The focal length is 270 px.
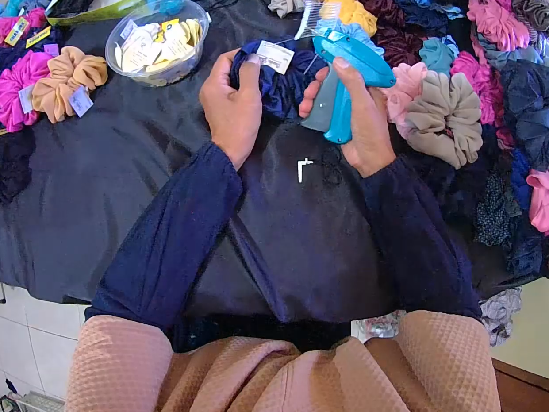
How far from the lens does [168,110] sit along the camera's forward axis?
1.066ft

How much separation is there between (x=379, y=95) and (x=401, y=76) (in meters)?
0.087

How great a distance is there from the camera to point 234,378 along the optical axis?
0.723ft

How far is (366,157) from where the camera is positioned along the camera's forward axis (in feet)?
0.949

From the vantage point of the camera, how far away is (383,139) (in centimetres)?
27.1

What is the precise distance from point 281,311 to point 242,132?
20.8cm

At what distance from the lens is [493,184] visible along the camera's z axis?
12.65 inches

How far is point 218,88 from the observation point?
0.265 metres

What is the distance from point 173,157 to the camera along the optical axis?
1.032 feet

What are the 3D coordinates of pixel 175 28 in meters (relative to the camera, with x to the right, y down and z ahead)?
(-0.135, -0.249, 0.304)

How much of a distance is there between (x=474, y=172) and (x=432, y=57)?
17.8cm

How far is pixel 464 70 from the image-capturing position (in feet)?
0.923

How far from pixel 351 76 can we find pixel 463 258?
0.821 feet

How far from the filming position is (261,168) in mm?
328

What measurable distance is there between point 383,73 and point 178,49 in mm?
258

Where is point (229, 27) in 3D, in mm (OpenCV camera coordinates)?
(-65, -273, 348)

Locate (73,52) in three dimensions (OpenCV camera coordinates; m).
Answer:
(-0.311, -0.242, 0.288)
